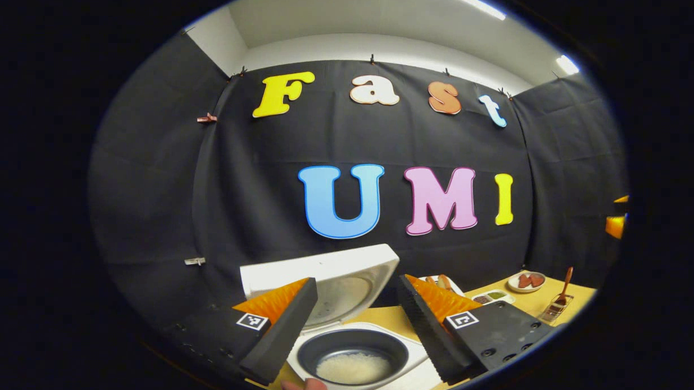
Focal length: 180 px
Q1. Estimate the distance from the camera to point (341, 196).
Options: 41 cm | 67 cm | 15 cm | 24 cm
A1. 67 cm

Q2. Estimate the distance from the camera to point (297, 214).
Options: 66 cm | 224 cm | 121 cm | 413 cm
A2. 66 cm

Q3. Estimate the distance from the camera to point (297, 248).
Options: 38 cm | 64 cm
A3. 64 cm

Q4. Estimate the distance from the camera to point (455, 89).
Options: 205 cm | 73 cm | 122 cm | 43 cm
A4. 73 cm

Q5. Estimate the distance from the camera to point (484, 240).
Options: 65 cm | 36 cm
A5. 65 cm

Q6. Estimate the distance from the camera to point (472, 200).
Options: 18 cm | 28 cm | 67 cm | 43 cm
A6. 67 cm

Q7. Estimate how far point (297, 248) lies from point (328, 174) in the physical scene.
Options: 20 cm | 34 cm
A7. 34 cm

